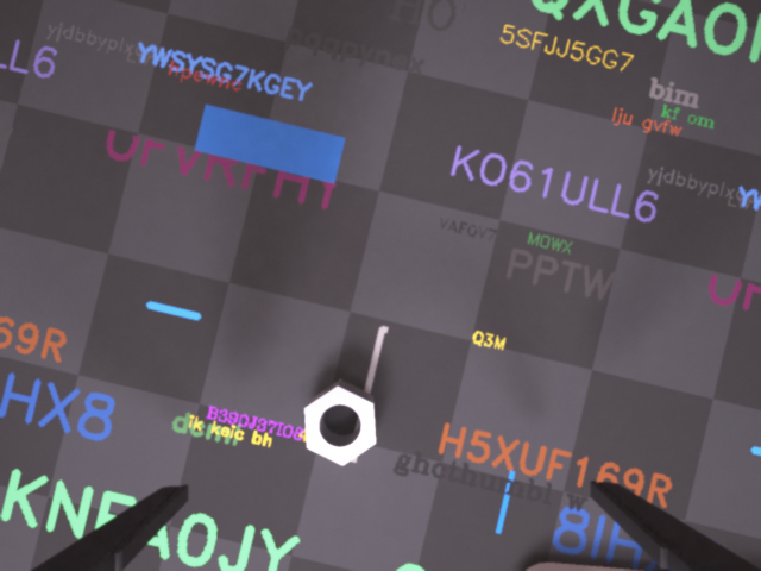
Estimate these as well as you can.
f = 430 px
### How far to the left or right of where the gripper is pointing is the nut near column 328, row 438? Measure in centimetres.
Best guess: 1.7 centimetres to the left.

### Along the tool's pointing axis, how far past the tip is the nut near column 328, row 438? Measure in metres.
It's 0.020 metres.

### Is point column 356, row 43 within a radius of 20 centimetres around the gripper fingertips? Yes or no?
Yes

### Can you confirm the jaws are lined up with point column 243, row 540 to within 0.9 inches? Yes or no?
No

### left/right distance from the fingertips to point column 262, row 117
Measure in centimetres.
Roughly 3.9 centimetres to the left for point column 262, row 117.

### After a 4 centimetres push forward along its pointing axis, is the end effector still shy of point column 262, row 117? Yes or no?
No

